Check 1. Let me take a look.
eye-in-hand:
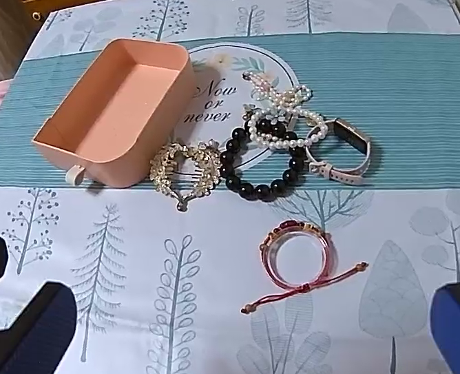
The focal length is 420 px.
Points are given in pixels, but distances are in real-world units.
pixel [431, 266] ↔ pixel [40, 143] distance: 16.2 inches.
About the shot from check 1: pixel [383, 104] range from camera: 16.9 inches.
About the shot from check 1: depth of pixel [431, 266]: 13.1 inches.
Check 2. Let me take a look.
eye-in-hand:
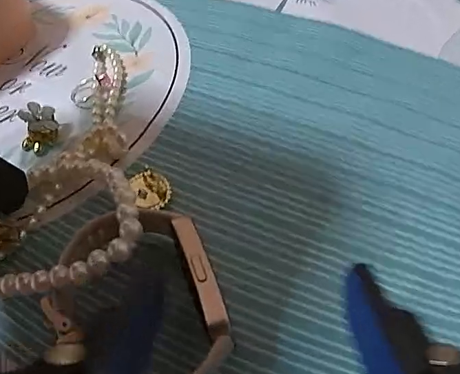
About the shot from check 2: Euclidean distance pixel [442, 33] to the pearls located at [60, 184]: 9.3 inches.
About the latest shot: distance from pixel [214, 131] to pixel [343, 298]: 3.6 inches.
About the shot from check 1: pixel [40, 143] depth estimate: 16.9 inches.
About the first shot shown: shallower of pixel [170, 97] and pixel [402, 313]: Pixel [402, 313].
